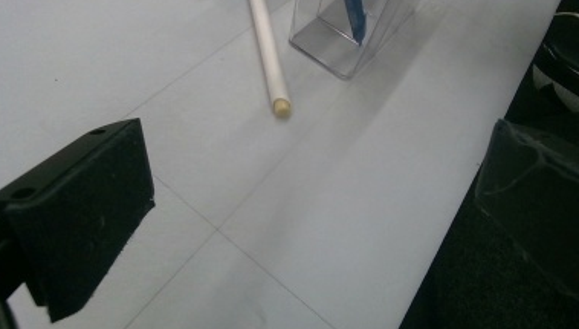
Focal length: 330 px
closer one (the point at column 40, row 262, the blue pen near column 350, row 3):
point at column 40, row 262
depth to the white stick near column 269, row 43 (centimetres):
24.1
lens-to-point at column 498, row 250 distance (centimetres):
22.3
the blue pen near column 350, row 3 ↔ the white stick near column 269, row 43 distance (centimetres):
6.3
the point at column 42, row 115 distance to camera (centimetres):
19.6
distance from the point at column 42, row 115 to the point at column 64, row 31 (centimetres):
7.2
